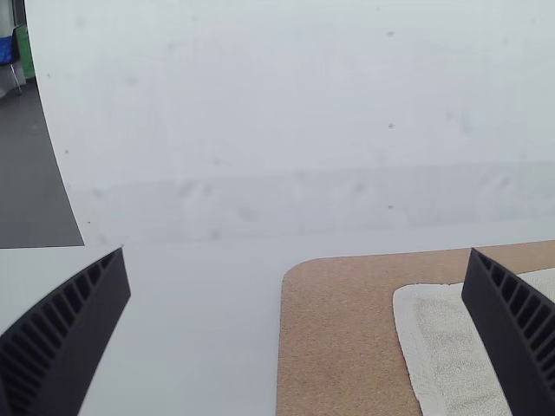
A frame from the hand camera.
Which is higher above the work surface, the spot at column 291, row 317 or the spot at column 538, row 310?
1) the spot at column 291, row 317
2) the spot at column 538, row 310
2
